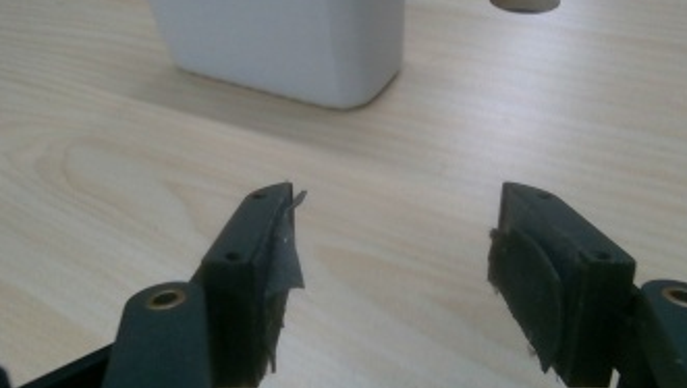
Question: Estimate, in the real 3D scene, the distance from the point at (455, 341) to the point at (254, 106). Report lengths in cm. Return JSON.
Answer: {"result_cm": 16.5}

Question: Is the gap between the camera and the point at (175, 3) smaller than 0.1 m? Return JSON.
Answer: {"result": false}

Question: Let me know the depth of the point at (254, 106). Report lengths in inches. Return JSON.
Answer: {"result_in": 9.9}

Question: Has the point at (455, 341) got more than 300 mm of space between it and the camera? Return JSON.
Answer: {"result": false}

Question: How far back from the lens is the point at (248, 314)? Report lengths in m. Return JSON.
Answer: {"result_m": 0.072}

